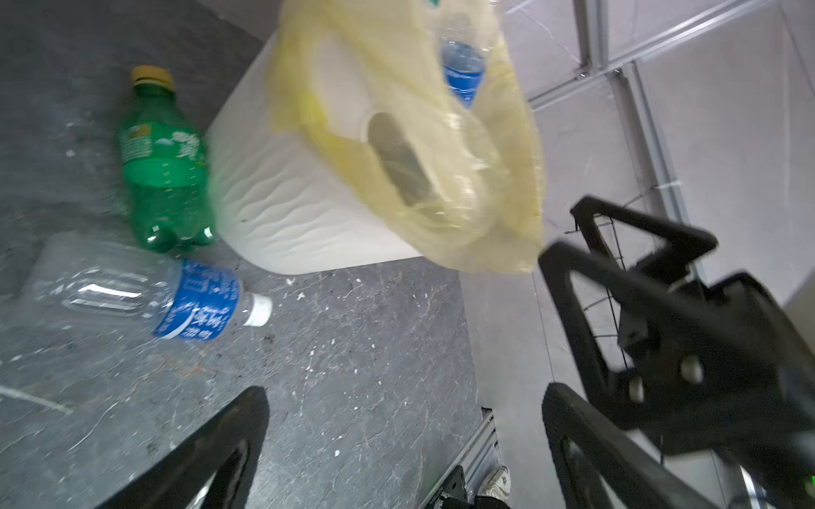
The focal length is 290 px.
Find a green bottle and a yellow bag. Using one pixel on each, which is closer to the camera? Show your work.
Green bottle: pixel (162, 147), depth ≈ 24.3 cm
Yellow bag: pixel (442, 168), depth ≈ 14.8 cm
Comparison: 14.8 < 24.3
Closer: yellow bag
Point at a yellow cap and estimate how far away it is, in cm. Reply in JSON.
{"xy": [151, 75], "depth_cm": 26.2}
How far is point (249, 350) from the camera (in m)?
0.322
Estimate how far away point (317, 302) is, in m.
0.405
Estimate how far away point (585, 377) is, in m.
0.129
